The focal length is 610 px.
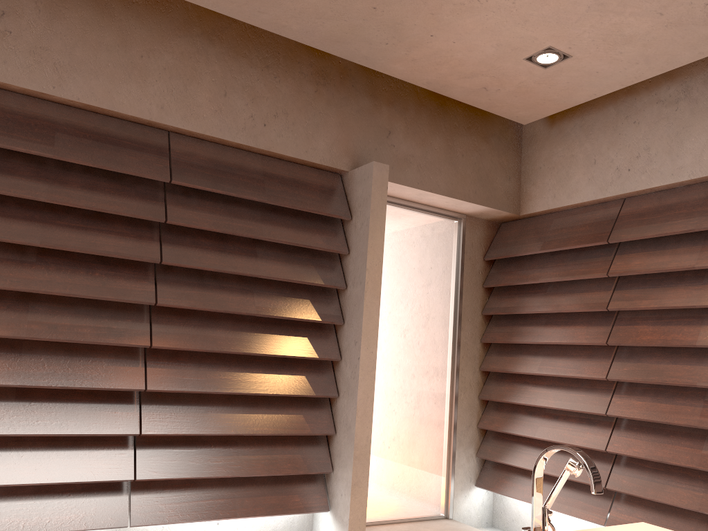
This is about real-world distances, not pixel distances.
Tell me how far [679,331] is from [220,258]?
2292 millimetres

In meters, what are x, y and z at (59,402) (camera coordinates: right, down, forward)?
(-1.23, 0.57, 2.55)

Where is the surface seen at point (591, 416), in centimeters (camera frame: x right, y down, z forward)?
(134, 85, 347)

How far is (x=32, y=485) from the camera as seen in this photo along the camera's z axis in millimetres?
2428

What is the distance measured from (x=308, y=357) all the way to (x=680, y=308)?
75.7 inches

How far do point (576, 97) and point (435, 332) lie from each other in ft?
5.47

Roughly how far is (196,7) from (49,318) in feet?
5.42

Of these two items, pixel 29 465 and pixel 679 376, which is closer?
pixel 29 465

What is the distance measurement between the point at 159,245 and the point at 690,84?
2.83m

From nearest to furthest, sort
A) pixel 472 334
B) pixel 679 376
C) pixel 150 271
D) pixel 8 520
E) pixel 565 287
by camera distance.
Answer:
pixel 8 520, pixel 150 271, pixel 679 376, pixel 565 287, pixel 472 334

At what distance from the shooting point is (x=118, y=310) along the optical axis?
107 inches

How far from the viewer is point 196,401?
287cm

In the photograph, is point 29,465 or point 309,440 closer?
point 29,465

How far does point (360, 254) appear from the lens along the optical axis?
321 centimetres

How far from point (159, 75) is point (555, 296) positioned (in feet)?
8.41

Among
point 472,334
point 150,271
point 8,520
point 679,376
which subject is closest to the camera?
point 8,520

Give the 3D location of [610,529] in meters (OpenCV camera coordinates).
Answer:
(0.79, 0.81, 1.88)

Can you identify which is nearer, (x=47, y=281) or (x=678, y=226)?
(x=47, y=281)

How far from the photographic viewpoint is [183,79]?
2.98 m

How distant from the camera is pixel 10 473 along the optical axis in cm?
240

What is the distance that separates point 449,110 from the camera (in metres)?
3.89

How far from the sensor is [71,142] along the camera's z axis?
2655 mm

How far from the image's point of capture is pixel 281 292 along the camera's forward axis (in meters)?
3.14
